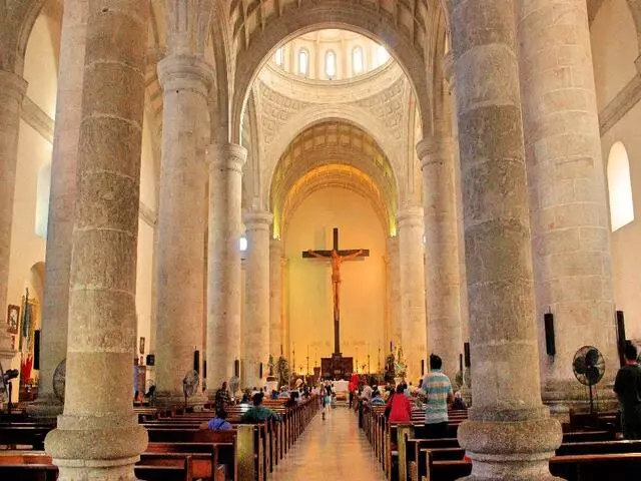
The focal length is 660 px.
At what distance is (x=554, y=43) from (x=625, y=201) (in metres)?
9.58

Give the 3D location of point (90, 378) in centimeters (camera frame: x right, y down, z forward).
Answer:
(-215, 129, 614)

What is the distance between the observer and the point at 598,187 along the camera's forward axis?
10258 mm

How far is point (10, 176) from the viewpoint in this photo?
16.8 meters

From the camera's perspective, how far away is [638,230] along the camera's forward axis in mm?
17203

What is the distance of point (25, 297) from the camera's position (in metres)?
19.5

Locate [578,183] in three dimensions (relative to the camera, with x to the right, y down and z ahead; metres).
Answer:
(4.00, -0.88, 10.21)

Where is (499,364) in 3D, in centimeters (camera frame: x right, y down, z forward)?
(164, 114, 604)

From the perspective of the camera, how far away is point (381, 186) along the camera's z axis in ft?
132

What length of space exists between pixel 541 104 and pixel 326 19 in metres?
15.5

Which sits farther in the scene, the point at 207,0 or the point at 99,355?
the point at 207,0

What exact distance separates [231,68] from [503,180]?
16514mm

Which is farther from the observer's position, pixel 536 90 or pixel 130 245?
pixel 536 90

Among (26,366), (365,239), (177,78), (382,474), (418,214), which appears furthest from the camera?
(365,239)

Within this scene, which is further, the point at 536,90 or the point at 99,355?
the point at 536,90

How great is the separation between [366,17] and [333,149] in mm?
16323

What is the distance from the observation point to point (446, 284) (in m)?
19.7

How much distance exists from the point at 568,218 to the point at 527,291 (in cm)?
445

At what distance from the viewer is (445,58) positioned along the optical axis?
1656 centimetres

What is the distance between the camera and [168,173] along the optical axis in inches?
583

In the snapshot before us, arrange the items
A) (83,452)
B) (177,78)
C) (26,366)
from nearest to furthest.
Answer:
(83,452) < (177,78) < (26,366)

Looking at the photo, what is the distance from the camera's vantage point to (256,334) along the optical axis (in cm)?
2916

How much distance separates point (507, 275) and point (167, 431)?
17.6 ft
